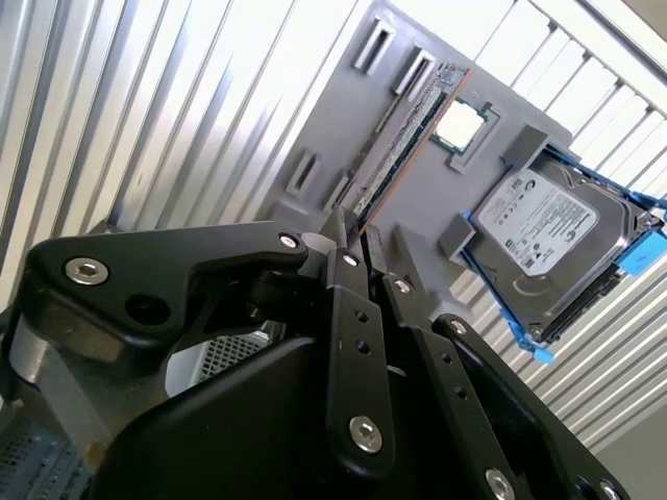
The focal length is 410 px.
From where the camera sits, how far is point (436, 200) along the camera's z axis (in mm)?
372

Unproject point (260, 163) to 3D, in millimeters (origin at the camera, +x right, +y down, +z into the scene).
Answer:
(-62, -74, 355)

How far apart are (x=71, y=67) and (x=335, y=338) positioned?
34.7 cm

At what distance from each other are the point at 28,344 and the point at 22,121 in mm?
353

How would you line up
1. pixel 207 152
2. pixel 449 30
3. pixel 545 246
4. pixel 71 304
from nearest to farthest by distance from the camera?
pixel 71 304, pixel 545 246, pixel 449 30, pixel 207 152

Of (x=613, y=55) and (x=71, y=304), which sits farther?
(x=613, y=55)

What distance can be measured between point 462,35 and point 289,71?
13.6cm

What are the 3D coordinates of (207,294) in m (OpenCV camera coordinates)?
(-0.027, 0.010, 0.090)

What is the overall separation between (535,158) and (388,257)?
15.3 cm

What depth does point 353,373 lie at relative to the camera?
73 millimetres

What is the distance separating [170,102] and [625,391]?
614mm

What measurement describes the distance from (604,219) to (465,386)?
0.222 metres

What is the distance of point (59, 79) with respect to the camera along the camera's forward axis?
31.9 cm

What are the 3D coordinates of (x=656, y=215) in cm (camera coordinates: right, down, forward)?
(18.2, -1.9, 22.9)

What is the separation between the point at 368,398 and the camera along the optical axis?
0.070 meters

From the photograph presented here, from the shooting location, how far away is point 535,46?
12.63 inches

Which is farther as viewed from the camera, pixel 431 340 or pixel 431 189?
pixel 431 189

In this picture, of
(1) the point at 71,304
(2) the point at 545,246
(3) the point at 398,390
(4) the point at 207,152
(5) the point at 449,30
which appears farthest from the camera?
(4) the point at 207,152

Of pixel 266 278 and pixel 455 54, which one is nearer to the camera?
pixel 266 278

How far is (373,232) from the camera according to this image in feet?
0.491

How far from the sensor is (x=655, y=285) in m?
0.437

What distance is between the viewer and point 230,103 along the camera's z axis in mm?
331

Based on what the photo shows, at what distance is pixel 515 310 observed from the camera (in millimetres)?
286
